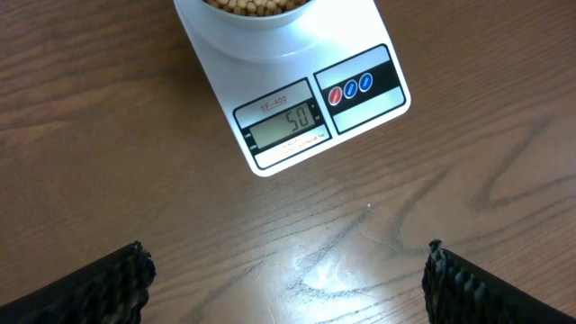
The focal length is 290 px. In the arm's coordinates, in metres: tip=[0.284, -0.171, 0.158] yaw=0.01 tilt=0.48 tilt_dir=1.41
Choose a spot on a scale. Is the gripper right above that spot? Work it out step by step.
Scale: pixel (307, 80)
Where the gripper would land: (272, 203)
Gap right in the image ≈ 0.027 m
Gap up in the image ≈ 0.104 m
Image right, in the arm's axes = (cos(yaw), sin(yaw)) = (cos(0.01), sin(0.01)) = (1.000, 0.010)
Image up, in the arm's axes = (-sin(yaw), cos(yaw)) = (-0.010, 1.000)
Move = gap right × image right + gap up × image up = 0.027 × (1.000, 0.010) + 0.104 × (-0.010, 1.000) = (0.026, 0.104) m
New position = tip + move = (0.284, -0.171) + (0.026, 0.104) = (0.310, -0.067) m
Distance to move = √(0.026² + 0.104²) = 0.107 m
Lined up (within 0.02 m)? 0.107 ≥ 0.02, so no
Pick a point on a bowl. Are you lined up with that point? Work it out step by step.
Bowl: pixel (274, 22)
Where the gripper would land: (272, 203)
Gap right in the image ≈ -0.002 m
Gap up in the image ≈ 0.126 m
Image right, in the arm's axes = (cos(yaw), sin(yaw)) = (cos(0.01), sin(0.01)) = (1.000, 0.010)
Image up, in the arm's axes = (-sin(yaw), cos(yaw)) = (-0.010, 1.000)
Move = gap right × image right + gap up × image up = -0.002 × (1.000, 0.010) + 0.126 × (-0.010, 1.000) = (-0.003, 0.126) m
New position = tip + move = (0.284, -0.171) + (-0.003, 0.126) = (0.281, -0.045) m
Distance to move = √((-0.003)² + 0.126²) = 0.126 m
Lined up (within 0.02 m)? 0.126 ≥ 0.02, so no
